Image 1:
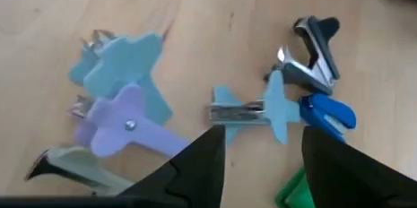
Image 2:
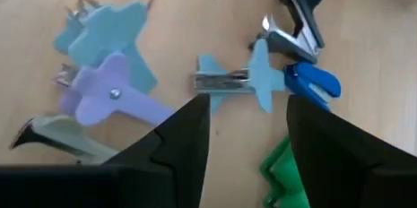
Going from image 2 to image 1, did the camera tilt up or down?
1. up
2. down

1

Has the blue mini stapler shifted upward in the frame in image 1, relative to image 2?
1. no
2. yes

1

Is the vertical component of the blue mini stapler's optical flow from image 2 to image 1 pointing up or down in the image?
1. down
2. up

1

